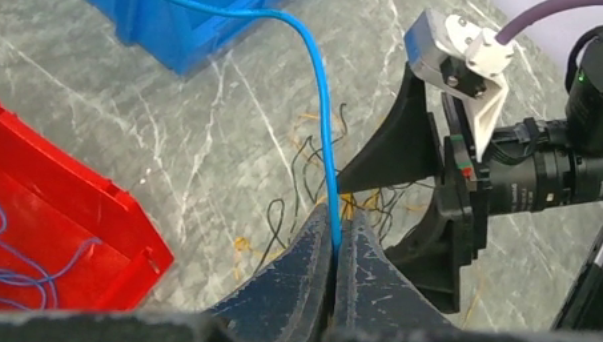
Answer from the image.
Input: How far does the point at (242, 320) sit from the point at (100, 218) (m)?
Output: Estimated: 0.366 m.
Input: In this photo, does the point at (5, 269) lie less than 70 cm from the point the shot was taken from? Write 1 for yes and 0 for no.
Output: 1
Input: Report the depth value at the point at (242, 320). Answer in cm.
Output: The point at (242, 320) sits about 7.9 cm away.
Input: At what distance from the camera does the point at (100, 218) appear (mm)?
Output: I'd say 421 mm.
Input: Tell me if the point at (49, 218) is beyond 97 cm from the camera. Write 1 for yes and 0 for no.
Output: 0
